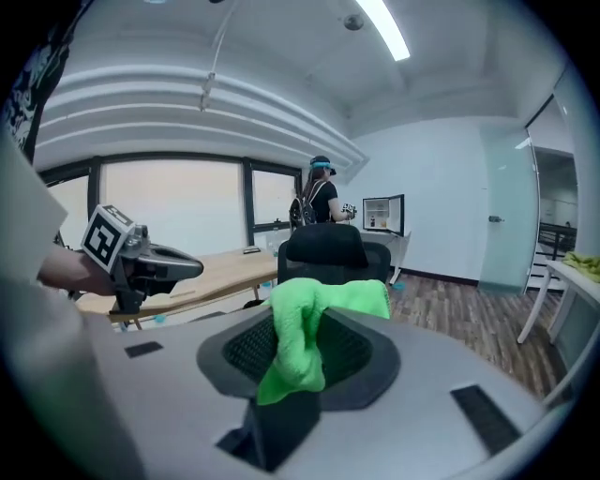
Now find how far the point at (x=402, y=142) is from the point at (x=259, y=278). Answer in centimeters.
299.1 centimeters
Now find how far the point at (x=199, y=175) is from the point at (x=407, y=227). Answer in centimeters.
308.6 centimeters
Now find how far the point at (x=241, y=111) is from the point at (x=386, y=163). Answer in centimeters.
244.2 centimeters
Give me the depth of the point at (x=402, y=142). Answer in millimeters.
1887 millimeters
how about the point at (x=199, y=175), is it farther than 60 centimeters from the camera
Yes
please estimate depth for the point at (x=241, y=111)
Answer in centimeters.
104.0 centimeters
